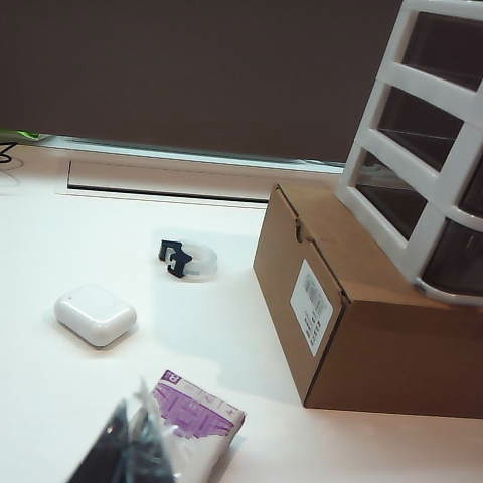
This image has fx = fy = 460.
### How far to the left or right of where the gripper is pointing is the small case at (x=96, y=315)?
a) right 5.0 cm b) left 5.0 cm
b)

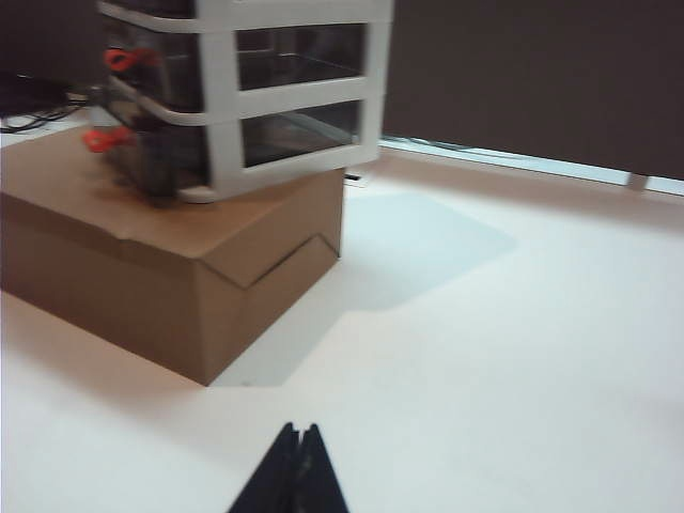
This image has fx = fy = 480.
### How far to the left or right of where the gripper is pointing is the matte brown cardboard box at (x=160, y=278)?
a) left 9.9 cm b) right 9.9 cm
a)

